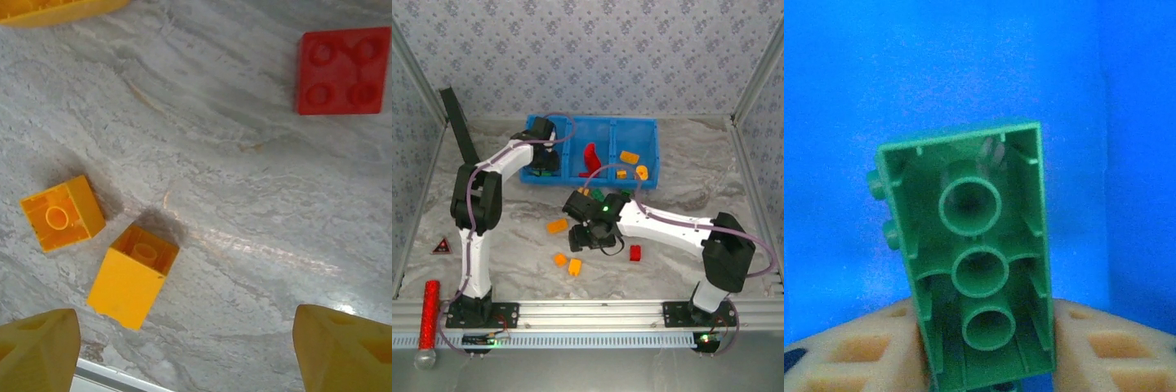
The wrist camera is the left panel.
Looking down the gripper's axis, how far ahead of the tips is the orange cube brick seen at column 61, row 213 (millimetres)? 83 mm
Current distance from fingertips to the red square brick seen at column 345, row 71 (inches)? 4.4 in
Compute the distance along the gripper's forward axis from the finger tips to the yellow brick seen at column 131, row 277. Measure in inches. 2.3 in
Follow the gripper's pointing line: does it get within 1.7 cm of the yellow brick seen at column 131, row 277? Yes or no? No
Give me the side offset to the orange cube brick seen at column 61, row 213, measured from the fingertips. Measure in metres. 0.065 m to the left
